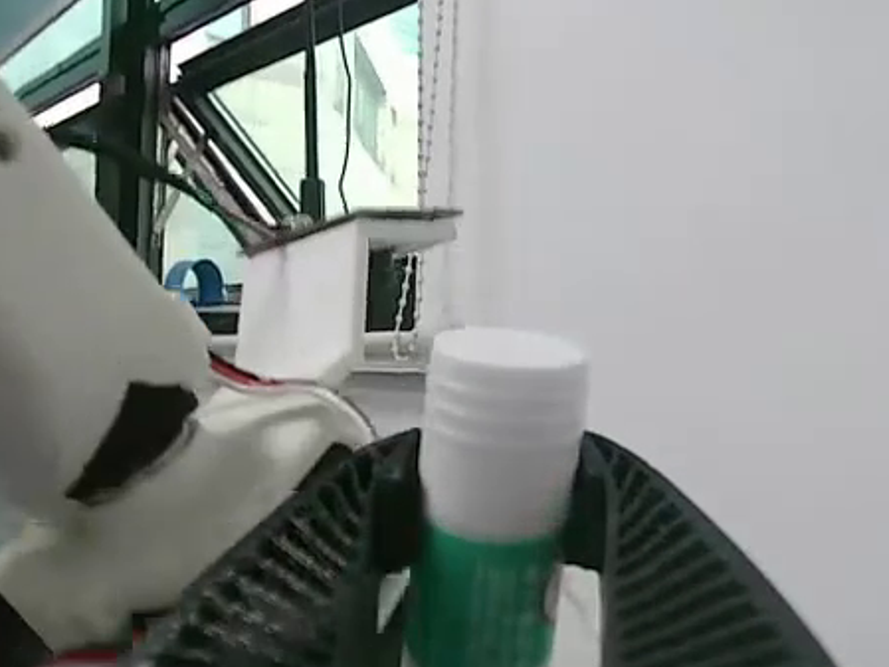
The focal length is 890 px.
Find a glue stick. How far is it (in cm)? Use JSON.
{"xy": [503, 402], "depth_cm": 10.9}
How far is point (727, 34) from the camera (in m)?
0.516
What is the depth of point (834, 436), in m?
0.448
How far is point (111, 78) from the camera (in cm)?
148.9
